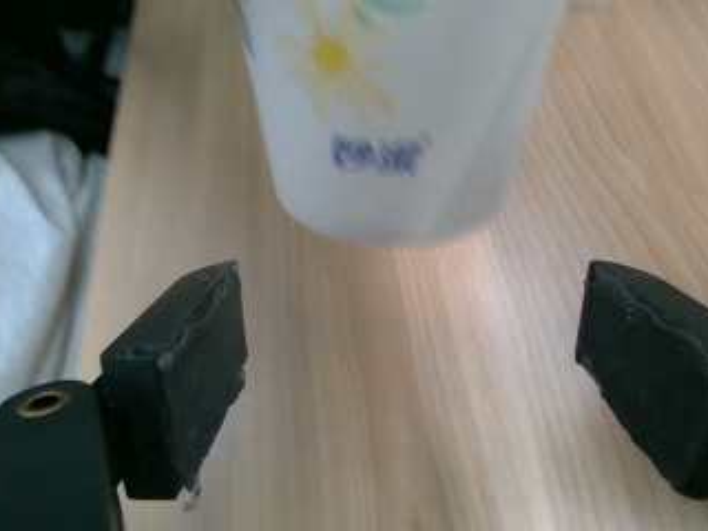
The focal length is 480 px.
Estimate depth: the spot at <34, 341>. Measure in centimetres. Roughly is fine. 20 cm
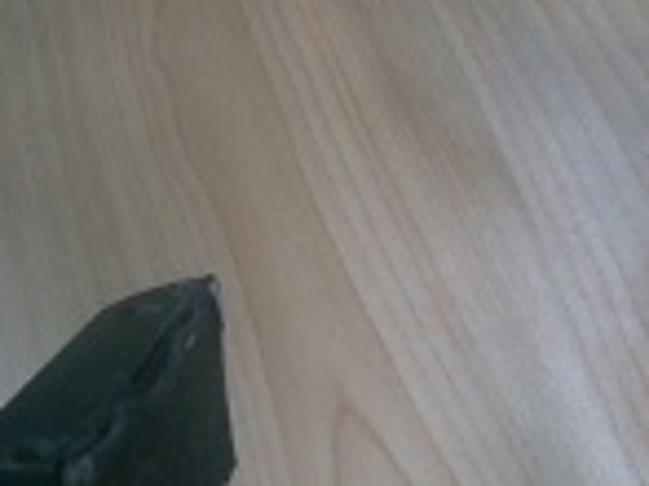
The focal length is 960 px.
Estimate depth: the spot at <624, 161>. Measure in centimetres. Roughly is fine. 20 cm
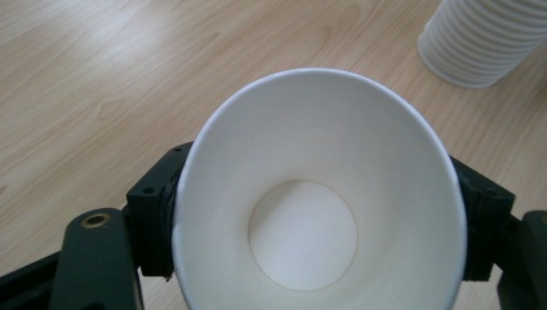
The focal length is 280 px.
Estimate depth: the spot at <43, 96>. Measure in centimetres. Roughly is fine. 19 cm
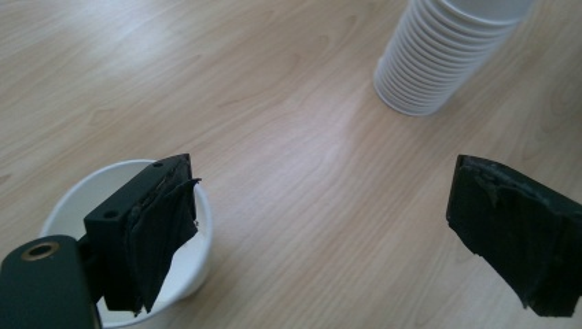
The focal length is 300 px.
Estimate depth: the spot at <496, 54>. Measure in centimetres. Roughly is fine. 33 cm
